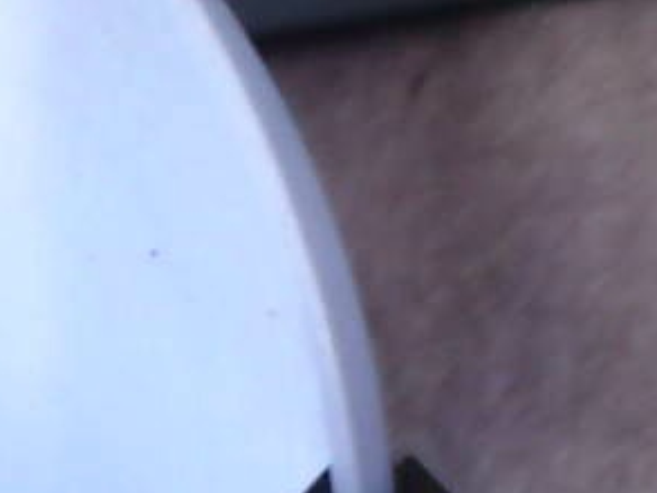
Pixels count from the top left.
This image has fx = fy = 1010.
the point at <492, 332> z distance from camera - 0.227 m
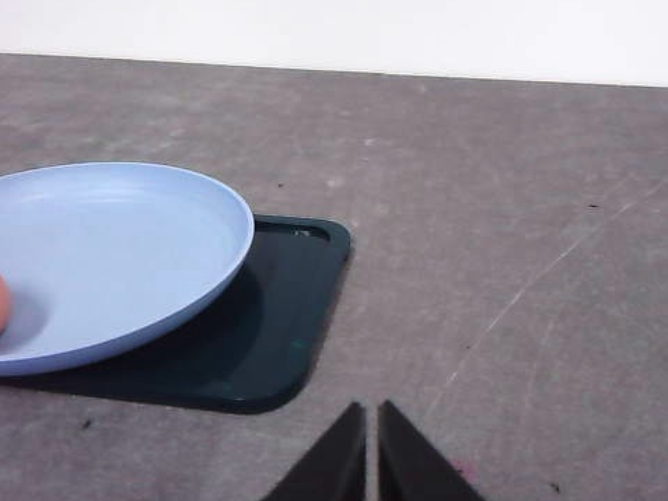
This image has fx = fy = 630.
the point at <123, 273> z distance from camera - 0.357 m
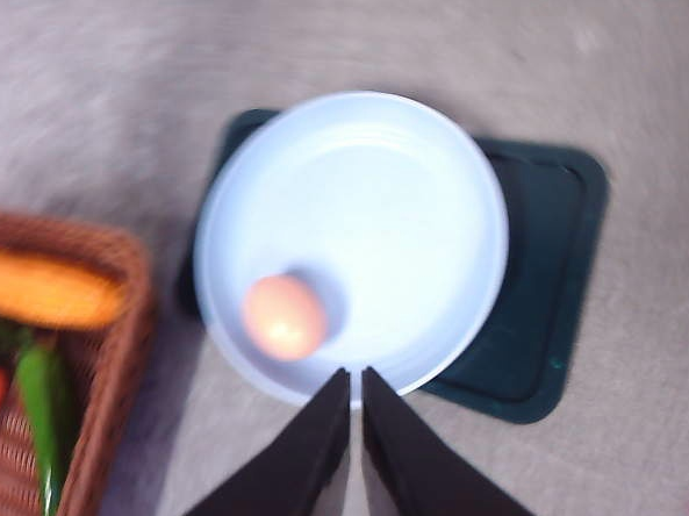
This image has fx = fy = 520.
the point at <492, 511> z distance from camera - 0.068 m
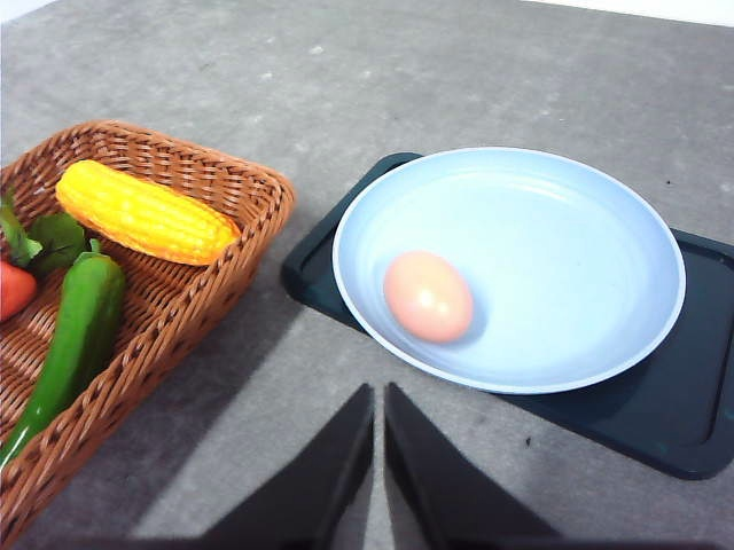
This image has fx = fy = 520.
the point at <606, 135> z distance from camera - 0.424 m
